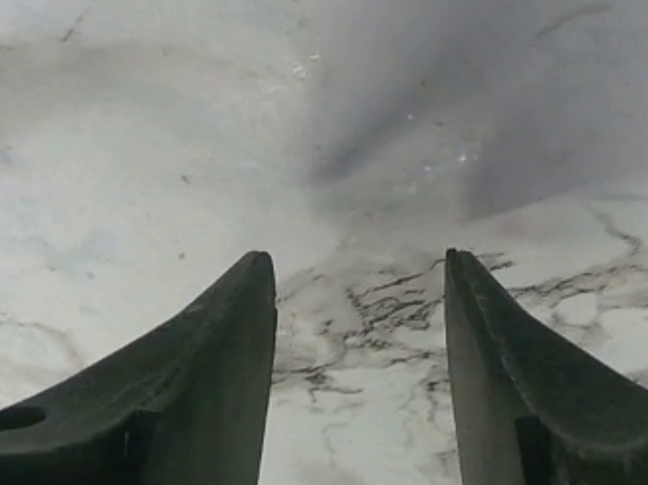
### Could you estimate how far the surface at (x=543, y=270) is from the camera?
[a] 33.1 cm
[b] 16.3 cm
[b]

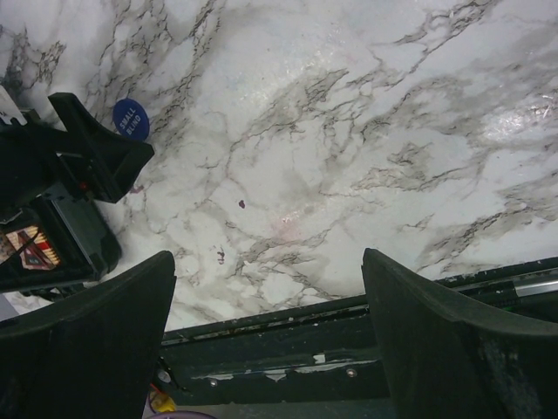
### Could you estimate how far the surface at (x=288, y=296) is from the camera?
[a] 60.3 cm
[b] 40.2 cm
[b]

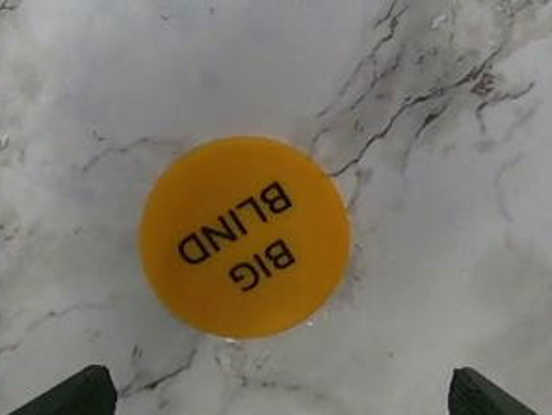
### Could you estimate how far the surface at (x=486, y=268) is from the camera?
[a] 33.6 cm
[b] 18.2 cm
[b]

